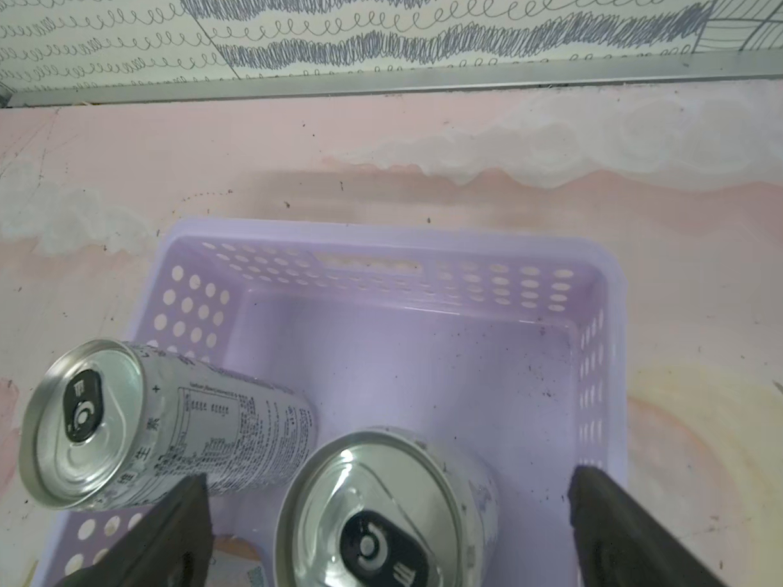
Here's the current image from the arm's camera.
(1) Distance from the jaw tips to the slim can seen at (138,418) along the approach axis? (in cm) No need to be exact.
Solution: 4 cm
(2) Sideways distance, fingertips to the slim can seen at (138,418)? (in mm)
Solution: 86 mm to the left
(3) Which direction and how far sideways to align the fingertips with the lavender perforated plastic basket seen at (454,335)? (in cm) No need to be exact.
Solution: 4 cm to the right
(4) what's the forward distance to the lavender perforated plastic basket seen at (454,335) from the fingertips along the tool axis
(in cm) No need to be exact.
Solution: 16 cm
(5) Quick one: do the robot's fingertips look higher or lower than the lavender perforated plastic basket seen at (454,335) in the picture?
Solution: lower
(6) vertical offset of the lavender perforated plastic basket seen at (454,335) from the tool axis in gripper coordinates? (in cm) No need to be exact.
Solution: 8 cm down
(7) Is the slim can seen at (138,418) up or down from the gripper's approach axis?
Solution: down
